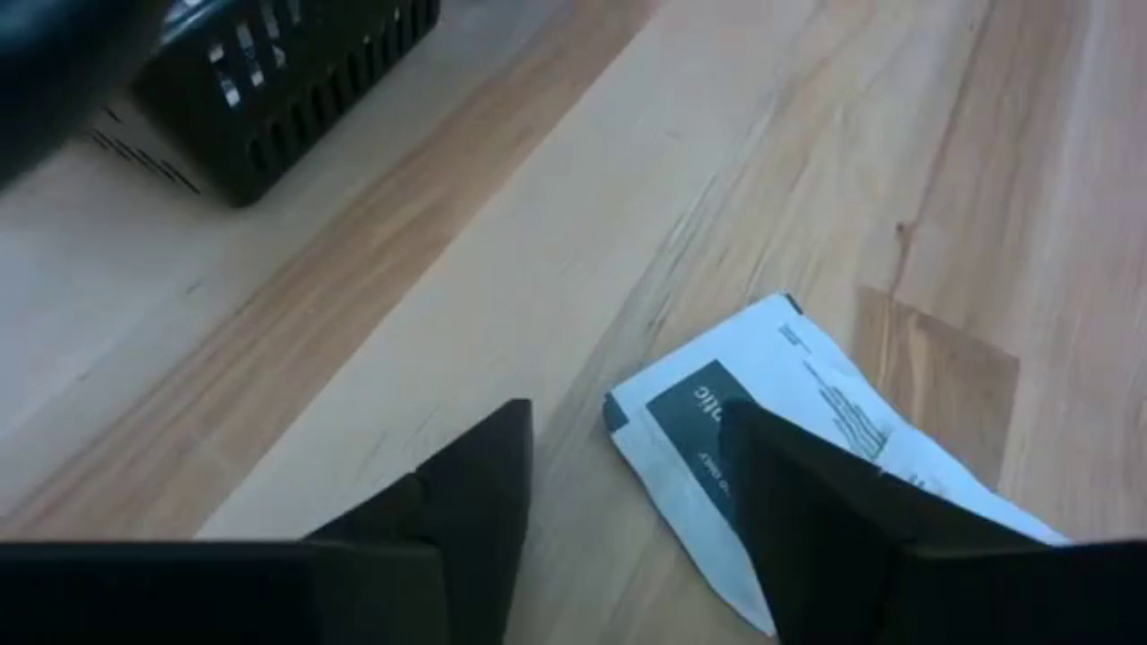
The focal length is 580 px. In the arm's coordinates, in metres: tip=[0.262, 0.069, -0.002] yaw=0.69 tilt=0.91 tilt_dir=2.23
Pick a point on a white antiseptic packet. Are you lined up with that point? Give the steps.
White antiseptic packet: at (766, 359)
Spot straight below the gripper: (625, 447)
Offset right in the picture ≈ 0.032 m
Offset up in the picture ≈ 0.022 m
Picture right, in the arm's axes = (cos(yaw), sin(yaw)) = (cos(0.69), sin(0.69)) = (0.771, 0.637)
Picture up, in the arm's axes = (-sin(yaw), cos(yaw)) = (-0.637, 0.771)
Move = offset right · picture right + offset up · picture up = 0.032 · (0.771, 0.637) + 0.022 · (-0.637, 0.771) = (0.011, 0.037) m
New position = tip + move = (0.262, 0.069) + (0.011, 0.037) = (0.273, 0.106) m
Distance to move = √(0.011² + 0.037²) = 0.039 m
Lined up (within 0.02 m)? 0.039 ≥ 0.02, so no
